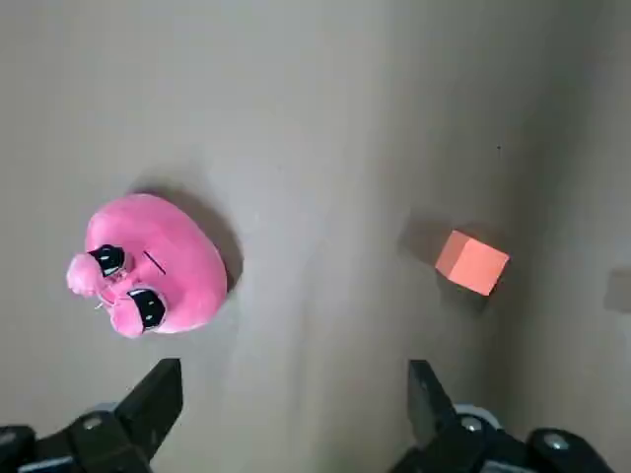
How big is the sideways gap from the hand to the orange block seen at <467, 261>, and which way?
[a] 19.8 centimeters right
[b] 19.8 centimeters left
a
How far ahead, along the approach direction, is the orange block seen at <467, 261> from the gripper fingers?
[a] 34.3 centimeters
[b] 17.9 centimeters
a
